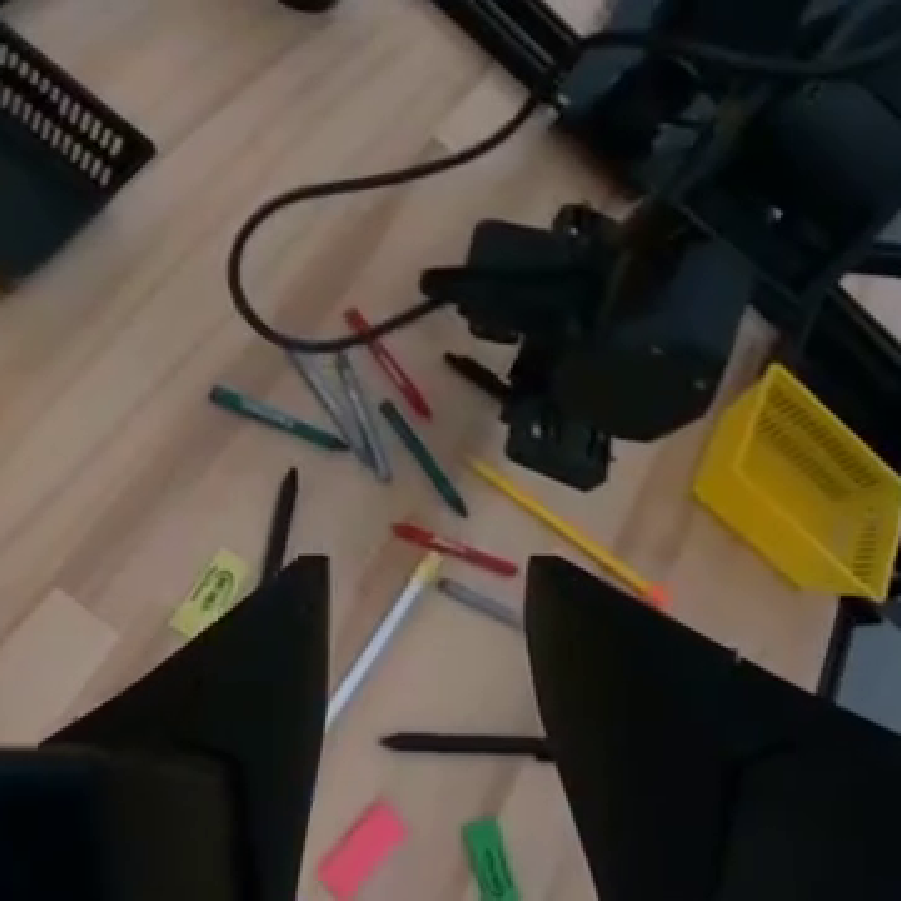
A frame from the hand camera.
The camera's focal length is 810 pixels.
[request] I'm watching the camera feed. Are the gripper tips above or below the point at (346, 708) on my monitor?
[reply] above
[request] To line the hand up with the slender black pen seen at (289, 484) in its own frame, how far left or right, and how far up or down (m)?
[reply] 0.054 metres left; 0.117 metres down
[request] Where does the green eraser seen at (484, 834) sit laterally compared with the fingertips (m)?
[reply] 0.056 metres right
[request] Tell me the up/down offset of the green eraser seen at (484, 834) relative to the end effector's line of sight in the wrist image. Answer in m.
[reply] 0.295 metres down
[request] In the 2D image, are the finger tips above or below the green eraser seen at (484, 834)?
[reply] above
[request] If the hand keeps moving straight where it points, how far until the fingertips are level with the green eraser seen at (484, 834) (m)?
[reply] 0.255 metres
